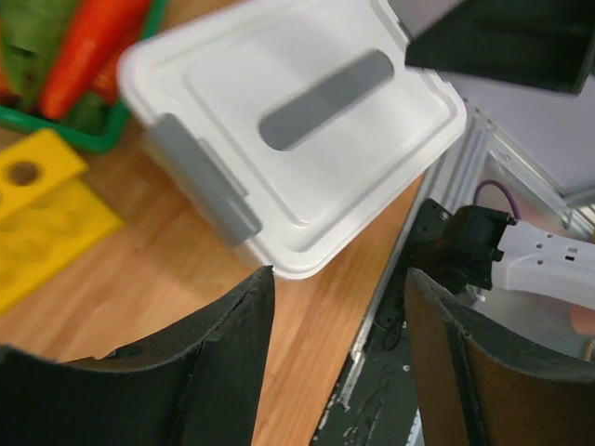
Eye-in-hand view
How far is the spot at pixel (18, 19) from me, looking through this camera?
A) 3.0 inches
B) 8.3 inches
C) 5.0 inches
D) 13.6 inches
D
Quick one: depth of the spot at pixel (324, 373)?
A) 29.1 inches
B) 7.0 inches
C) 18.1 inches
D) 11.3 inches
C
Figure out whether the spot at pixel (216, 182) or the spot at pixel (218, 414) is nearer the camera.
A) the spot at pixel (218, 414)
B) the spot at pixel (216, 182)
A
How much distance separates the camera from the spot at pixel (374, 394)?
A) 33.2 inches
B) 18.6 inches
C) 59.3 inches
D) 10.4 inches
B
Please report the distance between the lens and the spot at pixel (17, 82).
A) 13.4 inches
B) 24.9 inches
A
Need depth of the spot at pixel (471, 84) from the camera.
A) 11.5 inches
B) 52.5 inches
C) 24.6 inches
C
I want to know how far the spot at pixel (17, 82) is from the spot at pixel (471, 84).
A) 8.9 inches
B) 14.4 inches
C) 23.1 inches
C
